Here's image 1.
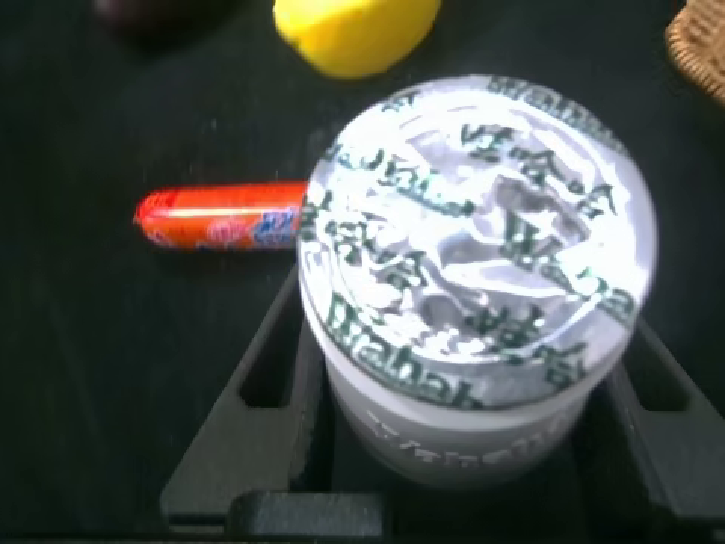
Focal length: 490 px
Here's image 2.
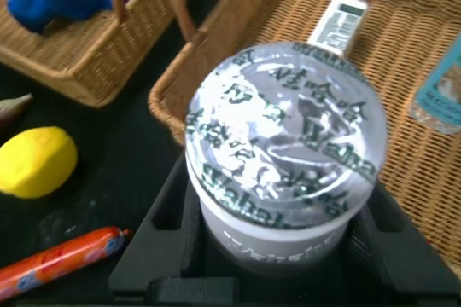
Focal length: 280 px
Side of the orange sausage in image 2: left.
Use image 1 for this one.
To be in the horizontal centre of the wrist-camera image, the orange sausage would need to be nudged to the right.
